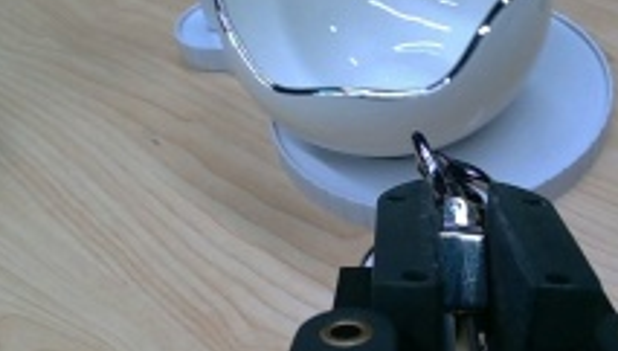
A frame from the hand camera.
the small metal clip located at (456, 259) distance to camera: 9.6cm
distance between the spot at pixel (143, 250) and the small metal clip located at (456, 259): 22.3cm
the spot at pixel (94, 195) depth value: 33.0cm
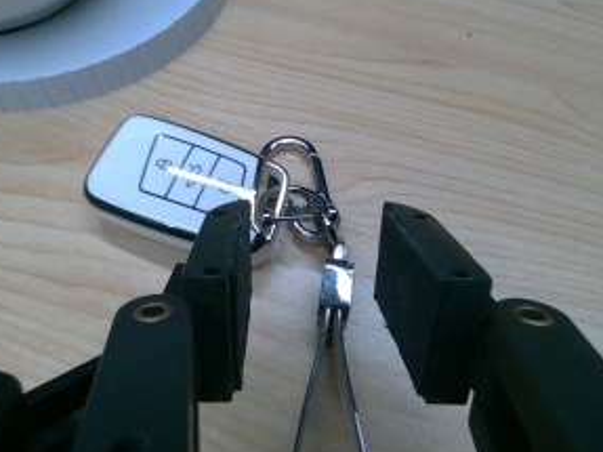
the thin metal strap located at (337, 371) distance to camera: 13.1cm
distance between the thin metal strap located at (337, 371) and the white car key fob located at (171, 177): 7.8cm
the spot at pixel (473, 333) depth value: 7.6cm
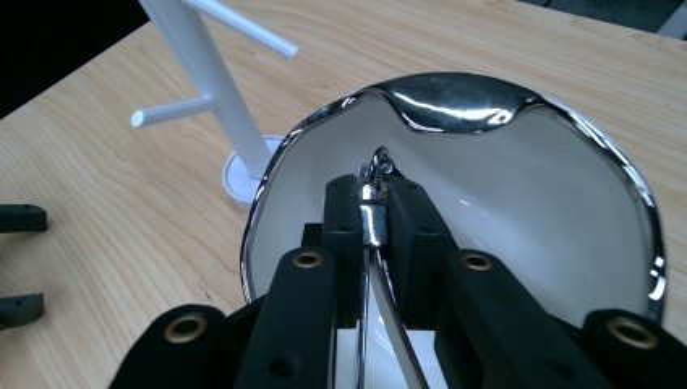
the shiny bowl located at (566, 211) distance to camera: 12.3cm
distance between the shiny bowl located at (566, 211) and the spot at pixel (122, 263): 26.3cm
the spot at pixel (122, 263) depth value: 24.2cm
